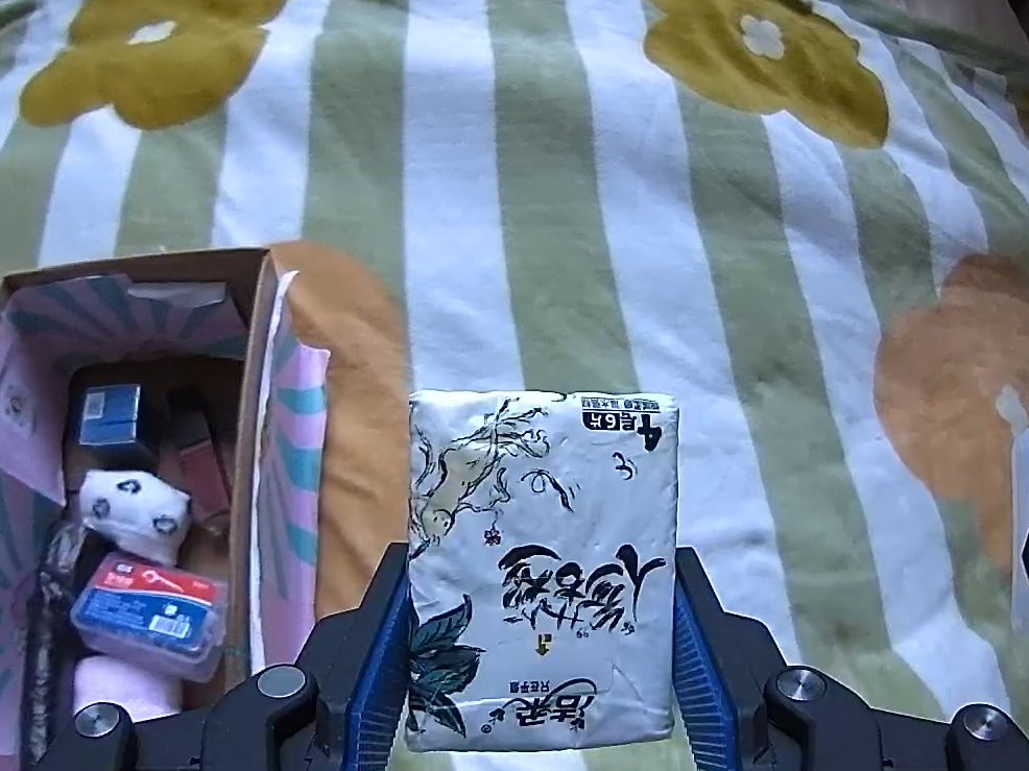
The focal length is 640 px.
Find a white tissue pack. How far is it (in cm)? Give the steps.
Location: (540, 499)
Edges: (409, 569), (673, 574)
Size in pixels = sqrt((673 - 409)^2 + (574 - 569)^2) = 264 px
Actual size ≈ 4.1 cm
Distance = focal length * actual size / size in pixels = 640 * 4.1 / 264 = 9.9 cm
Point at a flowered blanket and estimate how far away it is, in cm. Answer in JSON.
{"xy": [533, 145], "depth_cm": 43.7}
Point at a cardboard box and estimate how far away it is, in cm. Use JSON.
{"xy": [168, 319], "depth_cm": 31.1}
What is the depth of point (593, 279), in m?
0.421
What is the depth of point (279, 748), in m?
0.065
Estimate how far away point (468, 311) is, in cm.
40.1
